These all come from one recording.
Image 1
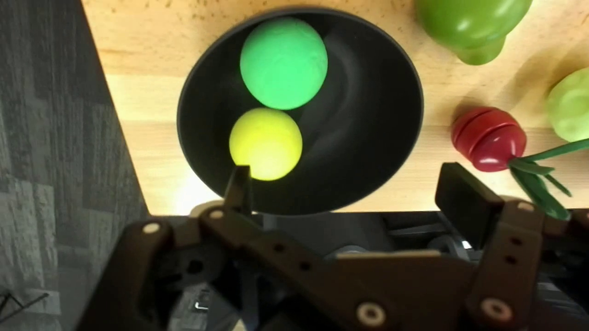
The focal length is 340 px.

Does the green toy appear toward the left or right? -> right
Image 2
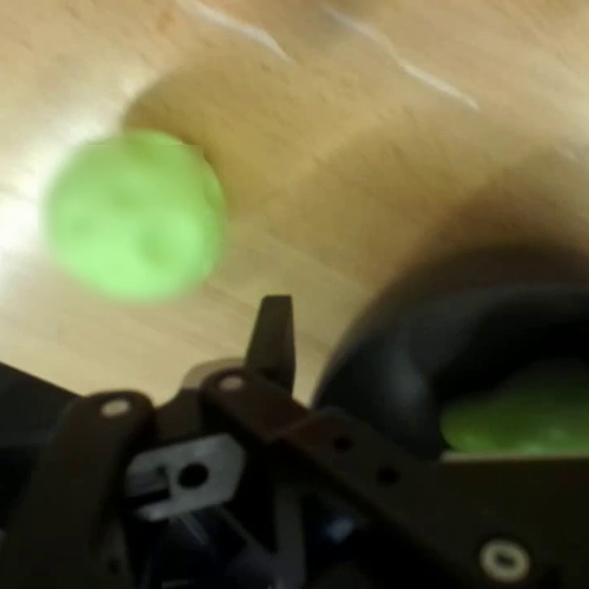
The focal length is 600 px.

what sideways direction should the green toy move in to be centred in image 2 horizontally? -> right
